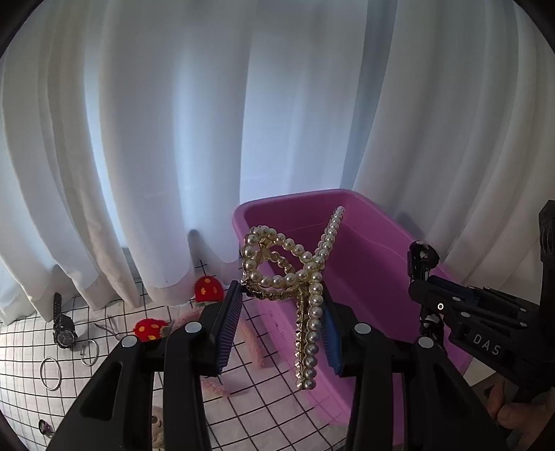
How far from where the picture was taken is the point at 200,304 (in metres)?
0.35

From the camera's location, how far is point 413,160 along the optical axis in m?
0.35

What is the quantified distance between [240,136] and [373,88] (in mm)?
282

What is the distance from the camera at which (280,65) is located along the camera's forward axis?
0.895ft

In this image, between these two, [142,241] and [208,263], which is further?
[208,263]

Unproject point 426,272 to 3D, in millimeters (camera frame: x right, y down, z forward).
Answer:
(137, 42, 164)

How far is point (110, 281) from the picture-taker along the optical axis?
0.30 m

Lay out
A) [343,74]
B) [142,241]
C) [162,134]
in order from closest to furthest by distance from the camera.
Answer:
1. [162,134]
2. [142,241]
3. [343,74]

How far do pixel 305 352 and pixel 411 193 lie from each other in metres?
0.42

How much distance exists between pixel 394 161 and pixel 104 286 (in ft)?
1.96

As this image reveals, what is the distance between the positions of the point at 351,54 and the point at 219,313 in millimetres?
392

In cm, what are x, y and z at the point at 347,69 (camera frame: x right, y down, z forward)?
(11.4, -25.7, 28.0)

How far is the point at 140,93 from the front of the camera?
0.558ft

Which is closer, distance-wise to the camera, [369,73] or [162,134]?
[162,134]

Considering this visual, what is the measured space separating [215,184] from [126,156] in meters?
0.14

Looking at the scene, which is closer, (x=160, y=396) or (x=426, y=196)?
(x=160, y=396)

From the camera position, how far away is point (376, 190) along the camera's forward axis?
1.257 ft

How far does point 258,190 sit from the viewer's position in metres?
0.40

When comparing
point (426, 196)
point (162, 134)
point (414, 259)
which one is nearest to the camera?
point (414, 259)

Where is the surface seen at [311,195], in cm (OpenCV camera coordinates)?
(5.9, -5.2, 37.6)

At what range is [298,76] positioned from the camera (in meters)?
0.29

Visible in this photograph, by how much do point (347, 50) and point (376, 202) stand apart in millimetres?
286

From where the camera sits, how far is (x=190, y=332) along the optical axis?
0.07 m
